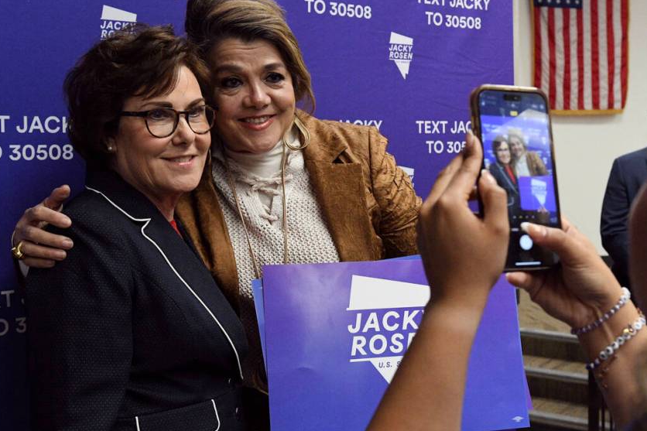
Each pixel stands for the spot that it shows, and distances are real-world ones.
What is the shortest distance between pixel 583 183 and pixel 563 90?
36.3 inches

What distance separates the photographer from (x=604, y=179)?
6850mm

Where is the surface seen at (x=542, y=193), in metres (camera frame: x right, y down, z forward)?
(0.33, -0.03, 1.10)

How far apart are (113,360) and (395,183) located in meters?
0.93

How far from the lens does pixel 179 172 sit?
5.33 feet

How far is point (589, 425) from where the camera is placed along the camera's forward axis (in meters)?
3.59

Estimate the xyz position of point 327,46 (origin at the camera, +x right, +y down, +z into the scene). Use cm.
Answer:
(1, -58, 248)

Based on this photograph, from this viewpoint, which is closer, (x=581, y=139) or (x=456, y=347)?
(x=456, y=347)

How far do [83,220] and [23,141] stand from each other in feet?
1.80

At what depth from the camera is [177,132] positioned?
161 centimetres

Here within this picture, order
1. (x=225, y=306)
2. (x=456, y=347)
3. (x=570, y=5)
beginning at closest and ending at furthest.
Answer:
(x=456, y=347), (x=225, y=306), (x=570, y=5)

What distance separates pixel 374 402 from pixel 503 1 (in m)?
1.85

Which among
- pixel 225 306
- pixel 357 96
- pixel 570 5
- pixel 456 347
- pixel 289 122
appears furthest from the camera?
pixel 570 5

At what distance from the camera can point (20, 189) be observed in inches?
73.8

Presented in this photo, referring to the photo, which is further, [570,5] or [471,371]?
[570,5]

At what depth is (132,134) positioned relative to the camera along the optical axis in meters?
1.59

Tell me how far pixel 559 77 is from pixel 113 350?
5.91 m

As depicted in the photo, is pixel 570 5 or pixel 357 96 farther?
pixel 570 5

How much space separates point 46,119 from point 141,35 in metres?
0.50

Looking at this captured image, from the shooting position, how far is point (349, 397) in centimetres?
171

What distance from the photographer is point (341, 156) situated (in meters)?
1.92

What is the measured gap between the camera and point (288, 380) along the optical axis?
167 centimetres

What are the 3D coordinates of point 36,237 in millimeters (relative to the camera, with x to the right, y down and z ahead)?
(-565, 43, 1426)
